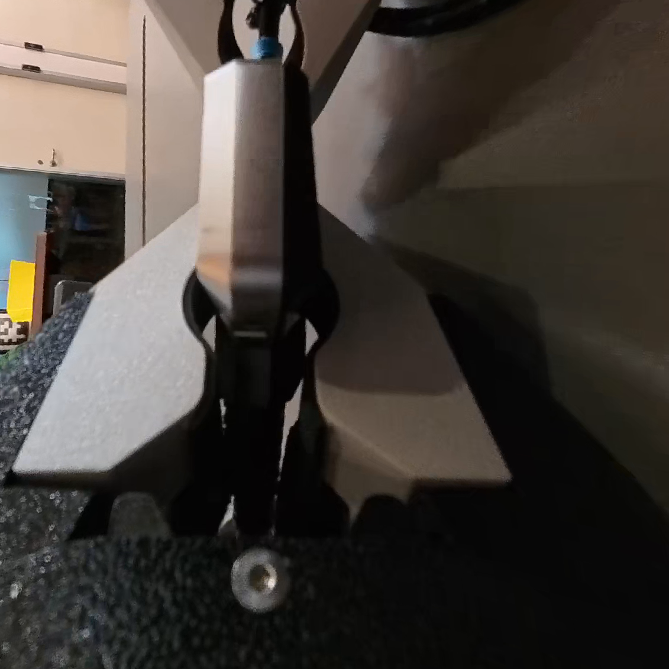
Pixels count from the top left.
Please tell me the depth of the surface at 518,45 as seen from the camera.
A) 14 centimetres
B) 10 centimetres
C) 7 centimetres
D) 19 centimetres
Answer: B
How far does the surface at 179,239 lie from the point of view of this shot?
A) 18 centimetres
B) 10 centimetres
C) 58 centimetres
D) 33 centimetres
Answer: B
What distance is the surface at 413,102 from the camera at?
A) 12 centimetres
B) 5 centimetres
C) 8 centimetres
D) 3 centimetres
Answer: A
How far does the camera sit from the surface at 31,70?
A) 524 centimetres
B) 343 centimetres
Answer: B
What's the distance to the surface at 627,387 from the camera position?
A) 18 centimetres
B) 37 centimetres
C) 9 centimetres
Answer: C
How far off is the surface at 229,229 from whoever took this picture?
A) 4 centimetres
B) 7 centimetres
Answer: B
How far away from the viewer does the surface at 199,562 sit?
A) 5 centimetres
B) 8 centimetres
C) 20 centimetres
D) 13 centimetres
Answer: A
